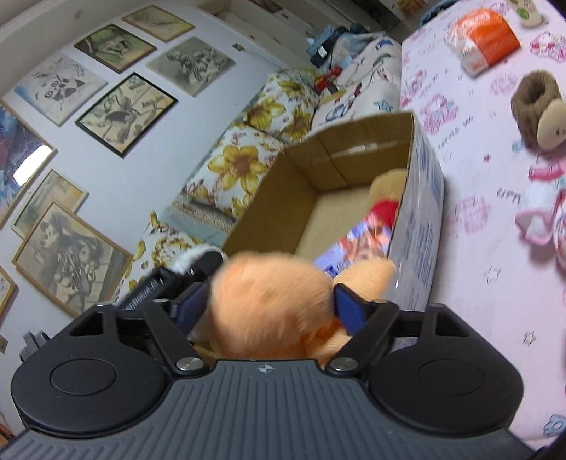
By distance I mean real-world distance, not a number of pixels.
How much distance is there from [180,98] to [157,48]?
522 mm

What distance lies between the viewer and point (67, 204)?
101.2 centimetres

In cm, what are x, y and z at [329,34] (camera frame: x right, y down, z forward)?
(42.6, -132.8, 143.7)

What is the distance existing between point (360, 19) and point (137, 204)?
3.558 m

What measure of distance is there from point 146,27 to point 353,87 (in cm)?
162.3

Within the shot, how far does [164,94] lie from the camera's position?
137.5cm

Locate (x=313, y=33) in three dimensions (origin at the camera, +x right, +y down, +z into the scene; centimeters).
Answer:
(50.2, -210.4, 228.6)

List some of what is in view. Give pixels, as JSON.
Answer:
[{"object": "pink doll", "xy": [545, 212]}, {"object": "box", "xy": [417, 198]}, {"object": "orange plush", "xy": [269, 304]}]

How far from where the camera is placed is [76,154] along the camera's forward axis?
1.071m

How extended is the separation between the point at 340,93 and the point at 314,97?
13.64 inches

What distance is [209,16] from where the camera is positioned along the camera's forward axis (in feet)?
5.590

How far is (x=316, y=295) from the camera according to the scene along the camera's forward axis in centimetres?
11.3

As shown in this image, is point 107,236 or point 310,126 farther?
point 310,126

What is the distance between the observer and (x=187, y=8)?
1.626m

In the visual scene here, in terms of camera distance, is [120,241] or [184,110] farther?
[184,110]

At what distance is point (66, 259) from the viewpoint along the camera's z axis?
0.960 meters

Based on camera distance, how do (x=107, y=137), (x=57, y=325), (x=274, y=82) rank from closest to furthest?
(x=57, y=325) < (x=107, y=137) < (x=274, y=82)

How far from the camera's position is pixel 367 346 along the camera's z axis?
6.4 cm
